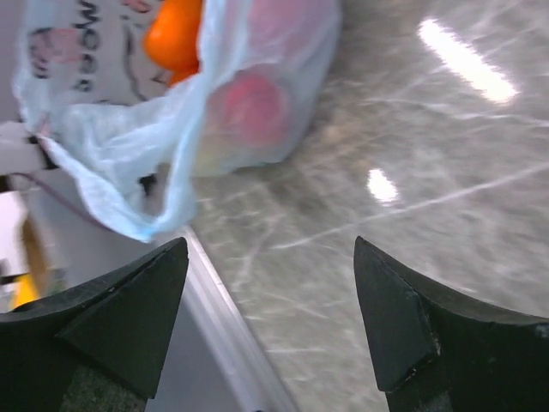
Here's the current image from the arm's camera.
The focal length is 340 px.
<question>Need the left-right offset of the bag located at [92, 94] wrt the fingertips.
A: left 8.0 inches
B: right 8.0 inches</question>
<answer>A</answer>
<question>The bag located at [92, 94]: still ahead of the fingertips after they advance 7.6 inches in the direction they face?
A: Yes
B: No</question>
<answer>A</answer>
